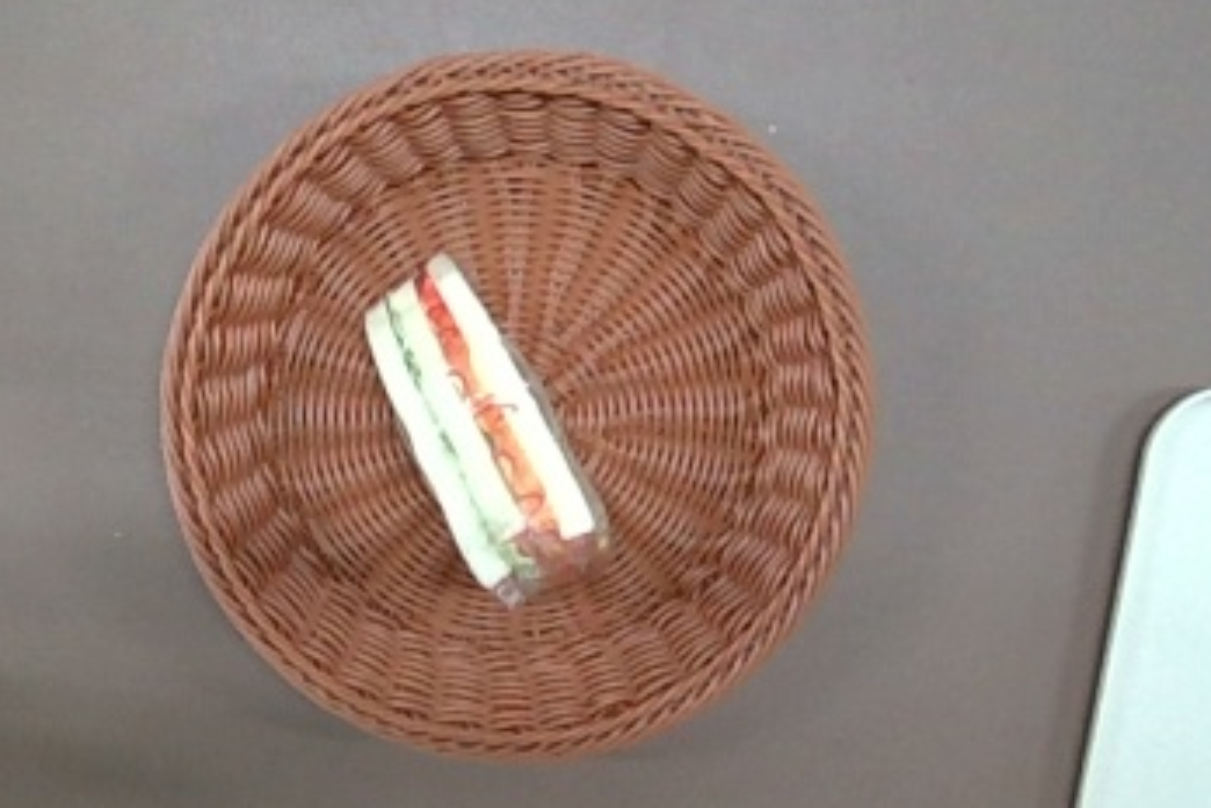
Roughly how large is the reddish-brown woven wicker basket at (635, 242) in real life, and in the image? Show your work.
Real size ≈ 29.1 cm
Edge pixels: (267, 658), (767, 158)
Size in the image = sqrt((767 - 267)^2 + (658 - 158)^2) = 707 px
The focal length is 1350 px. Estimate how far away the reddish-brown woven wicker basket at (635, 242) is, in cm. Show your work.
Depth = focal length * real size / size in the image = 1350 * 29.1 / 707 = 55.6 cm
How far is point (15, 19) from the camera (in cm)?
57.1
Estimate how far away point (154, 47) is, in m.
0.574
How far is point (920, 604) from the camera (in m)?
0.635
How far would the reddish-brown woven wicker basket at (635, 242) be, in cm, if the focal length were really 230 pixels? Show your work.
Depth = focal length * real size / size in the image = 230 * 29.1 / 707 = 9.5 cm
